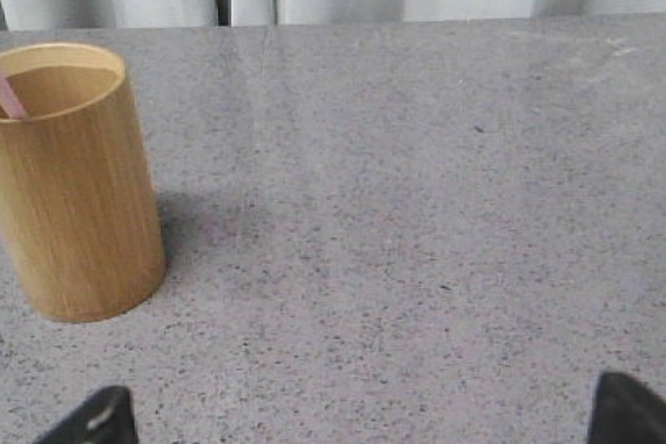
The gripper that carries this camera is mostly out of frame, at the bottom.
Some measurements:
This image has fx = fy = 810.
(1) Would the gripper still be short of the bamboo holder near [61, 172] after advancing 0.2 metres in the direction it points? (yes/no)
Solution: yes
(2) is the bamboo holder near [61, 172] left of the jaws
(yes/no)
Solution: yes
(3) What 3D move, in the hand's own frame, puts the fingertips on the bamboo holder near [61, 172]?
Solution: left: 0.145 metres, then down: 0.042 metres, then forward: 0.264 metres
